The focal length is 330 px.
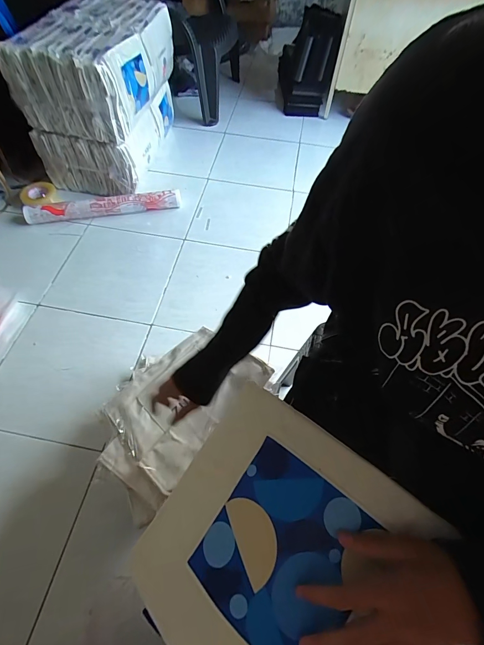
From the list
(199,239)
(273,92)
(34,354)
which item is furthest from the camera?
(273,92)

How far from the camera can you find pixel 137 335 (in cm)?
107.0

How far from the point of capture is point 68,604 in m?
0.734

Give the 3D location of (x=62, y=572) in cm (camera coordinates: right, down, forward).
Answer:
(-40.6, 56.1, 75.8)

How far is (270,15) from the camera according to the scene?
6.560ft

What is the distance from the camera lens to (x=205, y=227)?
1332 mm

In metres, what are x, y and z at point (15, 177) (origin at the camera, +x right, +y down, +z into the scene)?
(-0.969, -0.623, 1.382)

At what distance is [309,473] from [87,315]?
3.231 feet

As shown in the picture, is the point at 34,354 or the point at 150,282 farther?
the point at 150,282

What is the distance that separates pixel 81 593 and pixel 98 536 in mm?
107

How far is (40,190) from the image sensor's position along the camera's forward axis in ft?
4.504

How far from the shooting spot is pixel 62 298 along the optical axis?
1129 mm

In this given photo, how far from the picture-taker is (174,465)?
0.587 metres

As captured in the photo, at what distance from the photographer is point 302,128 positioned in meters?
1.680

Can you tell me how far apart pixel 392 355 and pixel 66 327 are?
1.079 metres

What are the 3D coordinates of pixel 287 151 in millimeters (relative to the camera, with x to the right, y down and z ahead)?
(222, -850, 1587)

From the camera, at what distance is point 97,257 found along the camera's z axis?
123.2cm

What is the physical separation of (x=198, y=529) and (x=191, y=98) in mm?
2246

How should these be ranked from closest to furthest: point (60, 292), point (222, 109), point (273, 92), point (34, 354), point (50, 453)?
point (50, 453) < point (34, 354) < point (60, 292) < point (222, 109) < point (273, 92)

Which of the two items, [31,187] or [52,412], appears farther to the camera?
[31,187]

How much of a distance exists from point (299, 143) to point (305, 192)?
361mm

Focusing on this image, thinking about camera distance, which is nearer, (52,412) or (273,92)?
(52,412)

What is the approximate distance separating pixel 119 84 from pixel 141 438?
3.839ft
